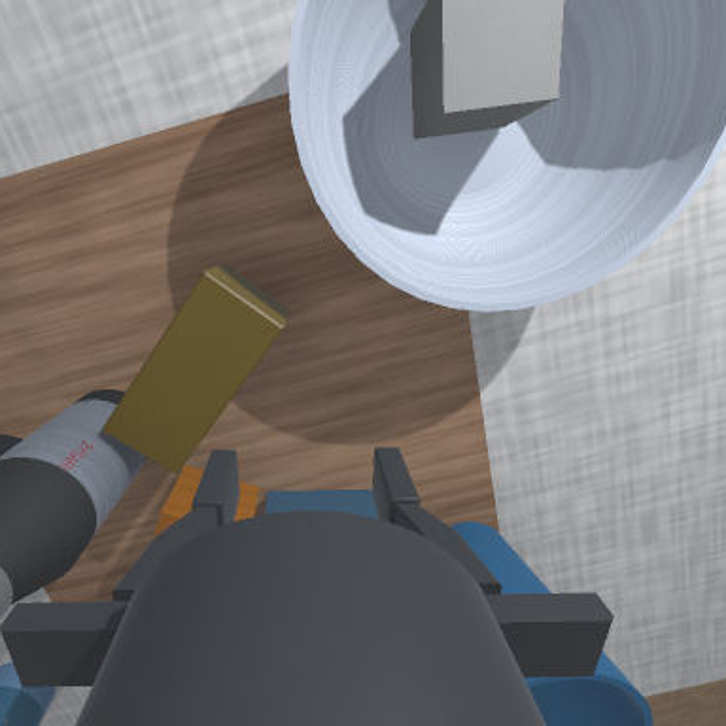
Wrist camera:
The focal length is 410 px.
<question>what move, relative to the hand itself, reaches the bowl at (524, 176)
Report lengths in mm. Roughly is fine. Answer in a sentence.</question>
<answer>The hand-frame displacement from the fingertips to the bowl at (524, 176) is 99mm to the right, 96mm up and 85mm forward.</answer>
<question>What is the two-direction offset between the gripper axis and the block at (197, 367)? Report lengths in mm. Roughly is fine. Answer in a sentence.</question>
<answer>The lateral and vertical move bringing the gripper in line with the block at (197, 367) is 43mm to the left and 22mm up.</answer>
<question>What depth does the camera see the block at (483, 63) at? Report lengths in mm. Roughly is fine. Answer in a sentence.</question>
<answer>The block at (483, 63) appears at a camera distance of 135mm.</answer>
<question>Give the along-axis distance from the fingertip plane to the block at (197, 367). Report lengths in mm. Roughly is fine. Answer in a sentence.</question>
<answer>The remaining forward travel before the fingers are even with the block at (197, 367) is 39mm.</answer>
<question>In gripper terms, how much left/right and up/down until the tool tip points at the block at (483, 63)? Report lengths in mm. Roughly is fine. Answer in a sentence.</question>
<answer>The in-plane displacement between the gripper axis and the block at (483, 63) amounts to 59mm to the right and 127mm up.</answer>
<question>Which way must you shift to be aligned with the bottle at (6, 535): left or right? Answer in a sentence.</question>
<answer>Relative to the gripper, the bottle at (6, 535) is on the left.</answer>
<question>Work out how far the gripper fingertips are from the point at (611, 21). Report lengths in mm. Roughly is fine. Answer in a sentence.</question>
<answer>The separation between the fingertips and the point at (611, 21) measures 204mm.</answer>
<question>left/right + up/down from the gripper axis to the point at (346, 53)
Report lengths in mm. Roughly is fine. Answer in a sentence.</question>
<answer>Before approaching the point at (346, 53), the arm must first move 16mm to the right and 137mm up.</answer>
